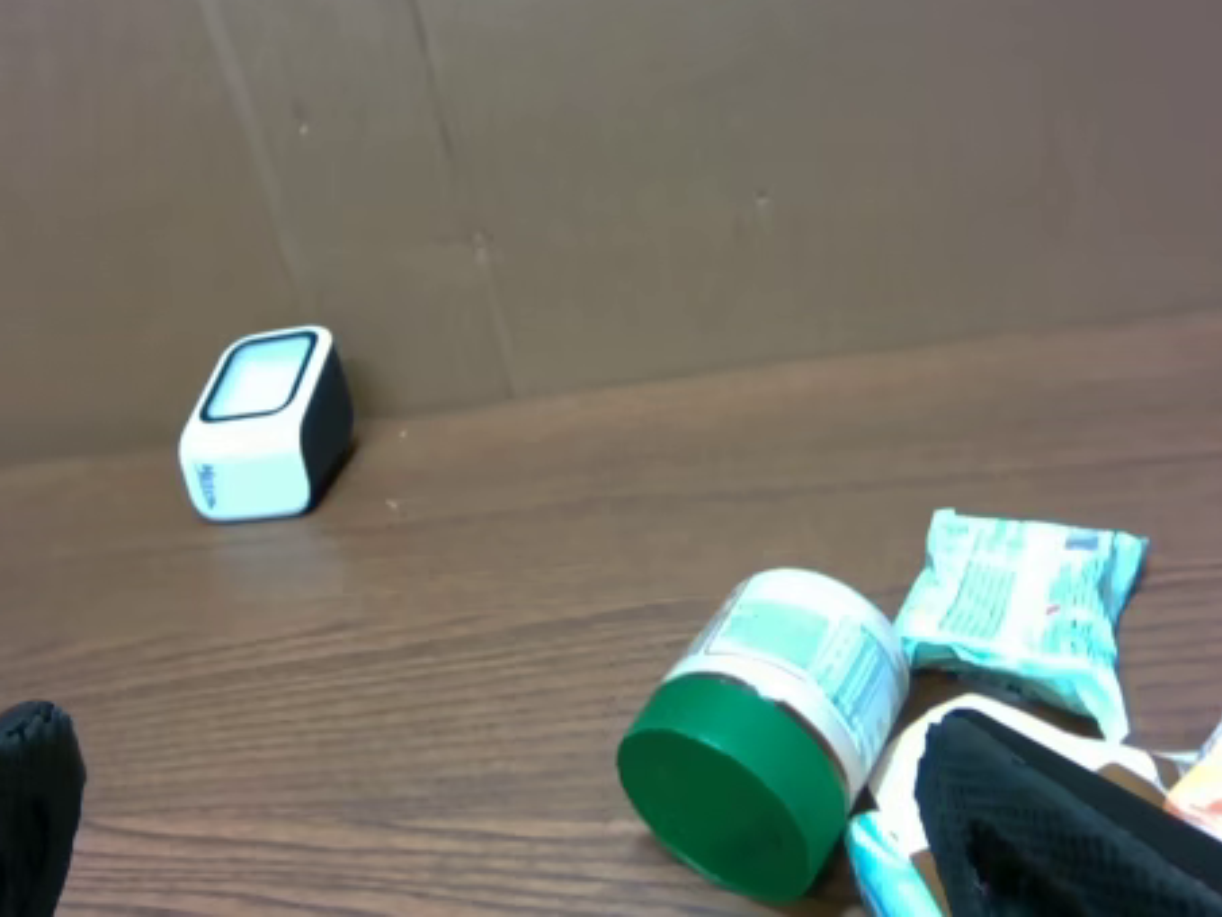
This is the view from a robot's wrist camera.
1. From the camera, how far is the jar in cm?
roughly 24.6 cm
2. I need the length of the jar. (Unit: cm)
roughly 10.0 cm
